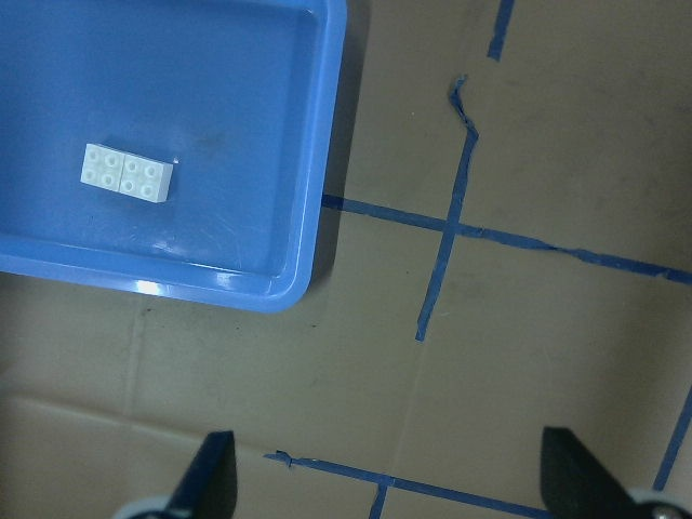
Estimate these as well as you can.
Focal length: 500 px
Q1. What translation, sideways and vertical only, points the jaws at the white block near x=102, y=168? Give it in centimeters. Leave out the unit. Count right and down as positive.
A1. (-21.1, -10.4)

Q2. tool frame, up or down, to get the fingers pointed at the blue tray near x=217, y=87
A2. up

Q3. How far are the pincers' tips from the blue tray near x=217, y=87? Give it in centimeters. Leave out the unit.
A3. 33.7

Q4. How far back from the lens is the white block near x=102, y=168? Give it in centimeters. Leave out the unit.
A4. 40.6

